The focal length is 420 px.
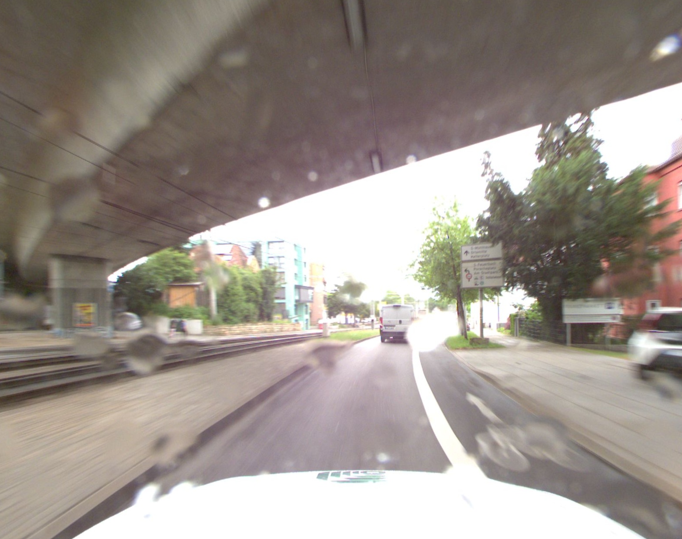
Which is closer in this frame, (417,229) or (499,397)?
(499,397)

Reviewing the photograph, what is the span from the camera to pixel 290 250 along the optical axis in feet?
264

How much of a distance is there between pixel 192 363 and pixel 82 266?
25.4 metres

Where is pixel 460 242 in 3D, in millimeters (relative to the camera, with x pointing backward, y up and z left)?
(-24240, 1450, -6821)

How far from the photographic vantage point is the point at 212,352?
18077mm

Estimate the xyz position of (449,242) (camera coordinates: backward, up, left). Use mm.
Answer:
(-24358, 1431, -6231)

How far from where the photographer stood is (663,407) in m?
5.77

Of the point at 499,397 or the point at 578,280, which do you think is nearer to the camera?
the point at 499,397

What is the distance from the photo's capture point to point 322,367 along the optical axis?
463 inches

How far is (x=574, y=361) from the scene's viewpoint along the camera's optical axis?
1157 centimetres

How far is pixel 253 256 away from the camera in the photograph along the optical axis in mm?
70377

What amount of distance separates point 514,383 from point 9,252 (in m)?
54.8

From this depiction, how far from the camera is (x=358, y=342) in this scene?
2320cm

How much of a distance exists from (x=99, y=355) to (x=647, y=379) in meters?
18.2

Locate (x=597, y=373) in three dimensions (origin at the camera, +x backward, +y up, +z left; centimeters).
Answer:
(-930, -233, -582)

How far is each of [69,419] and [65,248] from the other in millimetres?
28956

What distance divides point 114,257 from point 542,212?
31008 mm

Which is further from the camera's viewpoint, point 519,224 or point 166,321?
point 166,321

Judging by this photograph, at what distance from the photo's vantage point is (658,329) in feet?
26.7

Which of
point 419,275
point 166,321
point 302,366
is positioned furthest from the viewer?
point 166,321

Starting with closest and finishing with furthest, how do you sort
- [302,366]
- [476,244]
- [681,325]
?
[681,325] < [302,366] < [476,244]

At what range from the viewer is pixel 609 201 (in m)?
19.0

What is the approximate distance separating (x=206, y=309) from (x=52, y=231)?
25138 mm
